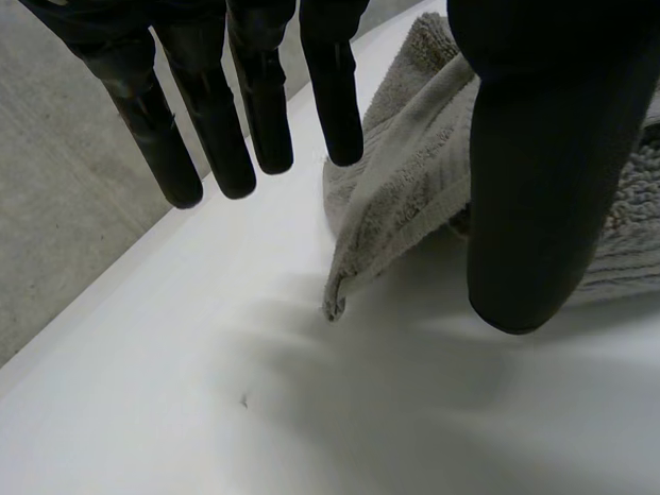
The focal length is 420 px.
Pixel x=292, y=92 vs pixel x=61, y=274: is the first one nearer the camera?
No
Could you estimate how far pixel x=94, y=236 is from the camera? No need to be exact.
Roughly 609 mm
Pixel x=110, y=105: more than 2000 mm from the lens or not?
No
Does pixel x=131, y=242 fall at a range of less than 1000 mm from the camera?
Yes
